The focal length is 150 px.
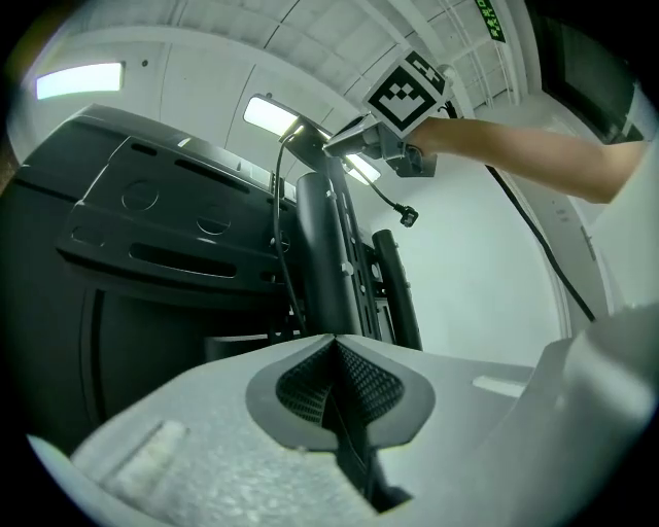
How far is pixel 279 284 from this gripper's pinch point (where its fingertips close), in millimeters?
71

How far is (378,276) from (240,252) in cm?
27.0

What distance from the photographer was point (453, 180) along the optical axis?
1.126 meters

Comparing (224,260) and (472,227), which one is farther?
(472,227)

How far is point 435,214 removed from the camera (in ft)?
4.148

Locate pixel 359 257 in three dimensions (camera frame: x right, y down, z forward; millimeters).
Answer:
(51, -4, 271)

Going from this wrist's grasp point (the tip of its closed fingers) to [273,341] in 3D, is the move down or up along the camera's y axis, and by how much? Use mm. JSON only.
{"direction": "down", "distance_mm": 36}

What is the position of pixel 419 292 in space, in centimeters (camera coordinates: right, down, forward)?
(81.0, 29.9, 129.5)

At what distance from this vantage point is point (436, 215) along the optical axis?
125.6 cm

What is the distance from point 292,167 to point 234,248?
1751 mm

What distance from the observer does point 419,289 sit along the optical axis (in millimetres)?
1299

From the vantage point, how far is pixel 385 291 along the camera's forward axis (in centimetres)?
30.4

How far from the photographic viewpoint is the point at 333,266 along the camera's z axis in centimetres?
14.0

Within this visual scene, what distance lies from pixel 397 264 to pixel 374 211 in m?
1.704

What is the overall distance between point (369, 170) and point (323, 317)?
1.401 m

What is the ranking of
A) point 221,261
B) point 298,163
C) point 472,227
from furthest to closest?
1. point 298,163
2. point 472,227
3. point 221,261

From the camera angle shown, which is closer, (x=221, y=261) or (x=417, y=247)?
(x=221, y=261)

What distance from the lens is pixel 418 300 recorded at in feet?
4.231

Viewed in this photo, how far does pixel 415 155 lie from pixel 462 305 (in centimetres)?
132.8

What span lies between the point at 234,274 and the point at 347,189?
31.1 centimetres

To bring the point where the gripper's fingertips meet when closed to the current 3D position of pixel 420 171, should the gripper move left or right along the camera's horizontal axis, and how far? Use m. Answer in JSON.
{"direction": "right", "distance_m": 0.126}

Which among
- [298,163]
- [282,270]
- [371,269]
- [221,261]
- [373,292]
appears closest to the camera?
[221,261]

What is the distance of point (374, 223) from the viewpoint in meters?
1.825

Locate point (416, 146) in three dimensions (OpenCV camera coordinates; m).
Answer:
(0.113, -0.151, 0.164)

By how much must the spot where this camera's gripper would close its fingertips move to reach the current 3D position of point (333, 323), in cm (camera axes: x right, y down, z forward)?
(-0.6, 0.2, 1.9)

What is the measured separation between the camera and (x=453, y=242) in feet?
3.655

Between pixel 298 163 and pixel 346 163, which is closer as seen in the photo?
pixel 346 163
